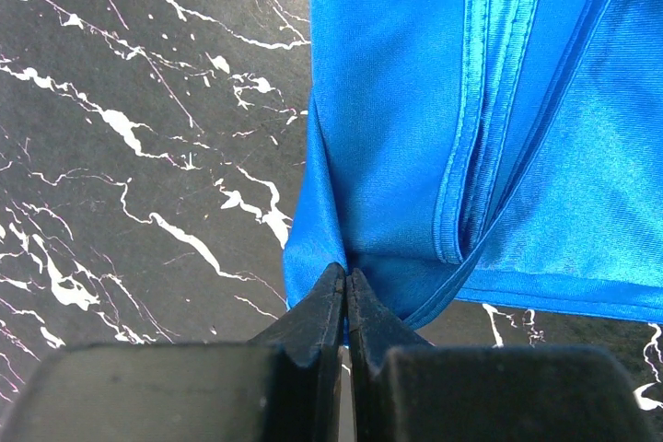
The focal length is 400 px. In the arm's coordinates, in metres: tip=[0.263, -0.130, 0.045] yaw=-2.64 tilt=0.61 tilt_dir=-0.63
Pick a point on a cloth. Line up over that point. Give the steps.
Cloth: at (528, 166)
Spot straight below the gripper: (364, 244)
Error right in the picture ≈ 0.061 m
Error up in the picture ≈ 0.039 m
Picture right, in the arm's axes = (cos(yaw), sin(yaw)) = (cos(-2.64), sin(-2.64)) = (-0.877, -0.481)
Picture up, in the arm's axes = (-sin(yaw), cos(yaw)) = (0.481, -0.877)
Move = error right · picture right + error up · picture up = 0.061 · (-0.877, -0.481) + 0.039 · (0.481, -0.877) = (-0.035, -0.064) m
Goal = tip + move = (0.263, -0.130) + (-0.035, -0.064) = (0.228, -0.194) m
Distance to move = √((-0.035)² + (-0.064)²) = 0.073 m
Lined up before moving (within 0.02 m)? 0.073 ≥ 0.02, so no
